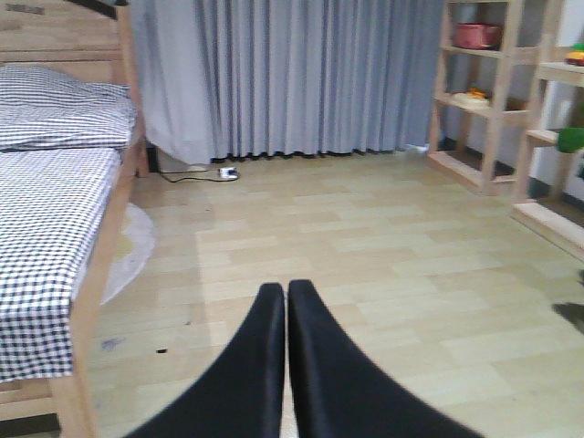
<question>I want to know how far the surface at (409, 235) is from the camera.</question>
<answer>It's about 2.23 m away.</answer>
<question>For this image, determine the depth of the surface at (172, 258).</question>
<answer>The depth is 1.99 m.</answer>
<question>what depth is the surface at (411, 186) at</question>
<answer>The camera is 2.86 m from the surface at (411, 186).</answer>
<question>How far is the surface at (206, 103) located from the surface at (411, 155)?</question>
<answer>Estimated: 1.57 m.</answer>
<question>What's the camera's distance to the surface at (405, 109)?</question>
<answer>Close to 3.38 m.</answer>
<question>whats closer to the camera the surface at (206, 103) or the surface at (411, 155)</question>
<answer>That would be the surface at (206, 103).</answer>
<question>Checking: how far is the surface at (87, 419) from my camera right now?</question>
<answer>Looks like 1.06 m.</answer>
